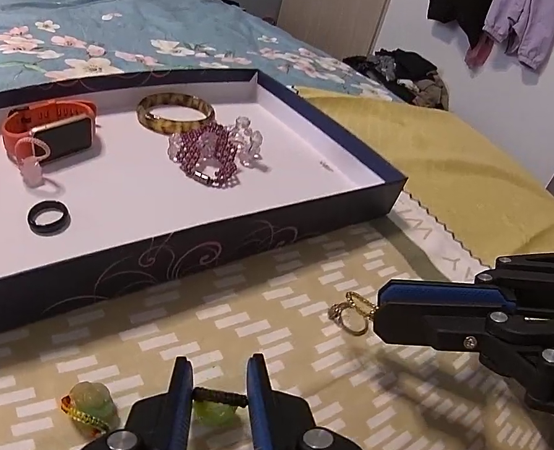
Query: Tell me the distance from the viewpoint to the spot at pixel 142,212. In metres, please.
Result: That's 0.200 m.
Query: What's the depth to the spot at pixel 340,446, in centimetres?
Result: 7.5 cm from the camera.
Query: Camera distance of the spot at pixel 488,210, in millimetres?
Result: 344 mm or so.
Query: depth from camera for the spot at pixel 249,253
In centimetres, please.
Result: The camera is 19.5 cm from the spot at pixel 249,253.
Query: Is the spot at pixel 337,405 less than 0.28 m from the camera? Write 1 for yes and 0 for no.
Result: 1
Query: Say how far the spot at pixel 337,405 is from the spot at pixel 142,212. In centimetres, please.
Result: It comes to 14.1 cm.
